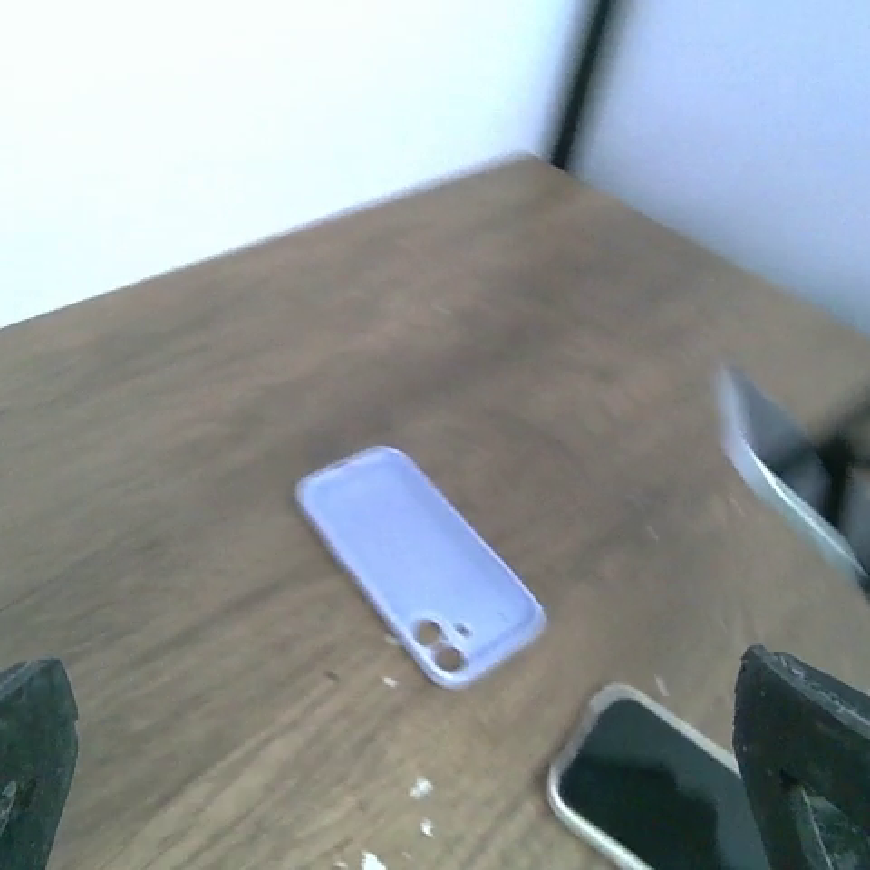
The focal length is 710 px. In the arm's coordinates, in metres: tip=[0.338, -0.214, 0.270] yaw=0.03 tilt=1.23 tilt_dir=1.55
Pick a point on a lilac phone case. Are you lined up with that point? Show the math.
Lilac phone case: pixel (414, 553)
Going straight down, the gripper lands: below the image
Gap right in the image ≈ 0.042 m
Gap up in the image ≈ 0.206 m
Image right, in the arm's axes = (cos(yaw), sin(yaw)) = (cos(0.03), sin(0.03)) = (1.000, 0.030)
Image up, in the arm's axes = (-sin(yaw), cos(yaw)) = (-0.030, 1.000)
Move = gap right × image right + gap up × image up = 0.042 × (1.000, 0.030) + 0.206 × (-0.030, 1.000) = (0.036, 0.207) m
Goal = tip + move = (0.338, -0.214) + (0.036, 0.207) = (0.374, -0.007) m
Length of the move = √(0.036² + 0.207²) = 0.210 m
Lined up (within 0.02 m)? 0.210 ≥ 0.02, so no
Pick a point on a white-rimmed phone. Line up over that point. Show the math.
White-rimmed phone: pixel (642, 787)
Going straight down, the gripper lands: below the image
Gap right in the image ≈ 0.146 m
Gap up in the image ≈ 0.077 m
Image right, in the arm's axes = (cos(yaw), sin(yaw)) = (cos(0.03), sin(0.03)) = (1.000, 0.030)
Image up, in the arm's axes = (-sin(yaw), cos(yaw)) = (-0.030, 1.000)
Move = gap right × image right + gap up × image up = 0.146 × (1.000, 0.030) + 0.077 × (-0.030, 1.000) = (0.144, 0.081) m
Goal = tip + move = (0.338, -0.214) + (0.144, 0.081) = (0.482, -0.133) m
Length of the move = √(0.144² + 0.081²) = 0.165 m
Already lined up (within 0.02 m)? 0.165 ≥ 0.02, so no
